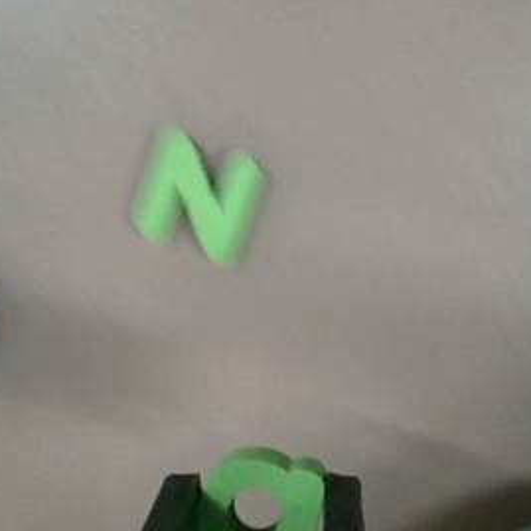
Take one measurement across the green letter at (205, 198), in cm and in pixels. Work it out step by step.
True size ~ 3.4 cm
Endpoints: (145, 178), (255, 216)
Apparent size = sqrt((255 - 145)**2 + (216 - 178)**2) = 116 px
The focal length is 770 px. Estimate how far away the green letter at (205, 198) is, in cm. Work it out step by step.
Distance = focal length * true size / apparent size = 770 * 3.4 / 116 = 22.6 cm
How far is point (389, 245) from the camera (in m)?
0.24
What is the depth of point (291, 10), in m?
0.22
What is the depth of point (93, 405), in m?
0.24
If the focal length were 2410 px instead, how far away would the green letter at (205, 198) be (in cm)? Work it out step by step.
Distance = focal length * true size / apparent size = 2410 * 3.4 / 116 = 70.6 cm
